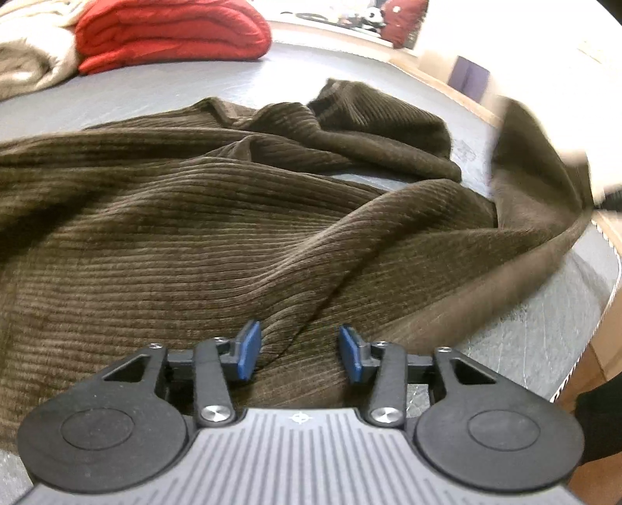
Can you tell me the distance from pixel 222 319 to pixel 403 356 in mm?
109

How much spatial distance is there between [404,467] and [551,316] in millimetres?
319

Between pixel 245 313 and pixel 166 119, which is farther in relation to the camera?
pixel 166 119

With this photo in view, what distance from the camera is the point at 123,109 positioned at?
0.352 metres

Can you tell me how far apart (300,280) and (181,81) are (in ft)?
1.790

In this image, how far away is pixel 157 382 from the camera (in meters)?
0.072

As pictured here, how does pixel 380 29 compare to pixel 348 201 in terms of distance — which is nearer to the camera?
pixel 348 201

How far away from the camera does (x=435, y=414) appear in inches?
2.31

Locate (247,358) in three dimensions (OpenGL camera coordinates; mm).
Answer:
(-24, -37, -107)

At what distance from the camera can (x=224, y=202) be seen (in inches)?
8.61

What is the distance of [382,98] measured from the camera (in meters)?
0.349

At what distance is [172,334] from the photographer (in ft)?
0.496

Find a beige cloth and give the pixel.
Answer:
(31, 58)

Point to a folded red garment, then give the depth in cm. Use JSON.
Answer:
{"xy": [171, 33], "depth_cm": 57.6}

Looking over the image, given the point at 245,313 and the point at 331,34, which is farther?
the point at 331,34

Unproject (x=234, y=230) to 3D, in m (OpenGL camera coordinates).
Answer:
(-0.057, 0.024, -0.216)

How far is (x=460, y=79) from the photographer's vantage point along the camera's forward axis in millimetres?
1217

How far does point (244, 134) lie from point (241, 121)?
51mm

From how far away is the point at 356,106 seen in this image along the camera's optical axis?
349mm
